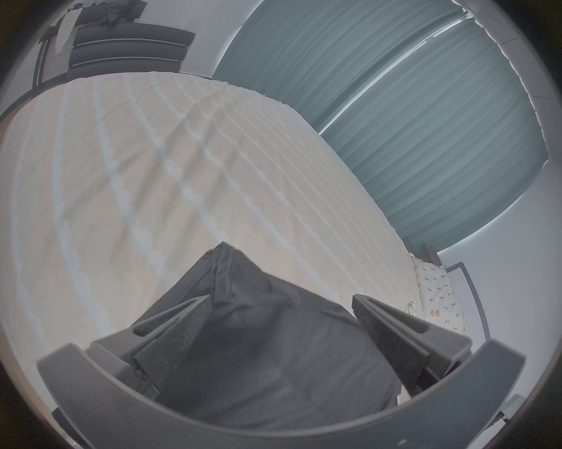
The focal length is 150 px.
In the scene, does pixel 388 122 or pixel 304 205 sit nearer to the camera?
pixel 304 205

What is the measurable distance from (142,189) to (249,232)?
14.6 cm

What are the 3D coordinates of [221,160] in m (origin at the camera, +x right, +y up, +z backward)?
(-0.102, 0.111, -0.241)

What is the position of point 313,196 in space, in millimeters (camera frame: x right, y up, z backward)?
(86, 72, -387)

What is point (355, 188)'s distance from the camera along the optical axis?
31.18 inches

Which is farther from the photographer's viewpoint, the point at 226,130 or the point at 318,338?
the point at 226,130

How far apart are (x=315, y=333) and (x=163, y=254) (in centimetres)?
21.2

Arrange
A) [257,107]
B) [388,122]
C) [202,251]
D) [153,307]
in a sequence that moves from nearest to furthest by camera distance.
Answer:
1. [153,307]
2. [202,251]
3. [257,107]
4. [388,122]

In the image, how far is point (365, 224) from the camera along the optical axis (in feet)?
1.89

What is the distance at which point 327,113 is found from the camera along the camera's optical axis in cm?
114.2

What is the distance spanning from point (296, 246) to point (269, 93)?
67.38 inches

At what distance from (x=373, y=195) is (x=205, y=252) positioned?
156.3cm

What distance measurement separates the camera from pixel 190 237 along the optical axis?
152 mm

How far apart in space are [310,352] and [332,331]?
58 millimetres

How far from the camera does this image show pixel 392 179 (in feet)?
3.83

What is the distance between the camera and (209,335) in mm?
111

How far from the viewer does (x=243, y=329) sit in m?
0.13

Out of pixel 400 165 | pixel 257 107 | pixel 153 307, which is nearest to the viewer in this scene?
pixel 153 307

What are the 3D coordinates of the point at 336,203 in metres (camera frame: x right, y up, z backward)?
(0.182, 0.069, -0.474)

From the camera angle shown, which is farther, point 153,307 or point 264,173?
point 264,173

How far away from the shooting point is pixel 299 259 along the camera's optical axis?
241mm

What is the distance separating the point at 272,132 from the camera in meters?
0.45

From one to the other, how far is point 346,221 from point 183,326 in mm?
466
